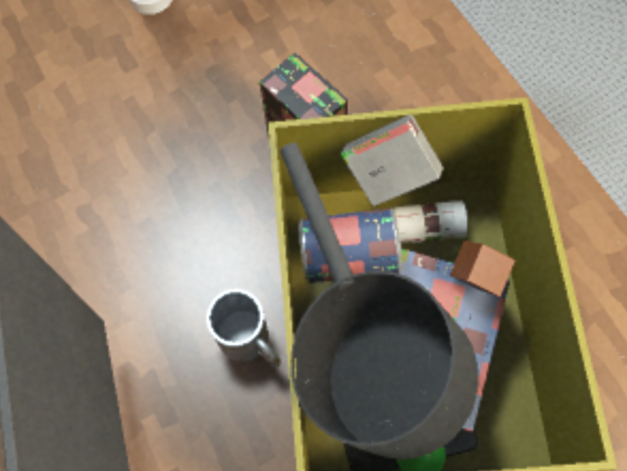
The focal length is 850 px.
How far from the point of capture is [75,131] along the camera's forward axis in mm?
1220

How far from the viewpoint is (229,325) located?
1.117m

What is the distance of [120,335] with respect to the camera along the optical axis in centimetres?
111.9

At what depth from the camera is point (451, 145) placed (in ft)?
3.495

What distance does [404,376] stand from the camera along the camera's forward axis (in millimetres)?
924

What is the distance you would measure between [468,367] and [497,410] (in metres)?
0.245

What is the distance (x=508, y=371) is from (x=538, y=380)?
0.041 m

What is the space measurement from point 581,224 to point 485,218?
126 mm

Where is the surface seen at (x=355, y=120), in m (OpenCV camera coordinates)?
(0.048, -0.133, 0.973)

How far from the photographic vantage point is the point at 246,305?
3.595 feet

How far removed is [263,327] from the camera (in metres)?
1.042

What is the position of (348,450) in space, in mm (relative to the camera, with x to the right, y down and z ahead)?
(41, 254, 1057)

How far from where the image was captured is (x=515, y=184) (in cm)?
105.4

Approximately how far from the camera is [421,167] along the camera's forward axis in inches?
38.19

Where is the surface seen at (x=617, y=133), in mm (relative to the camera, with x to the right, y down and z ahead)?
(678, -231, 1911)

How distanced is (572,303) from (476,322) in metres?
0.136
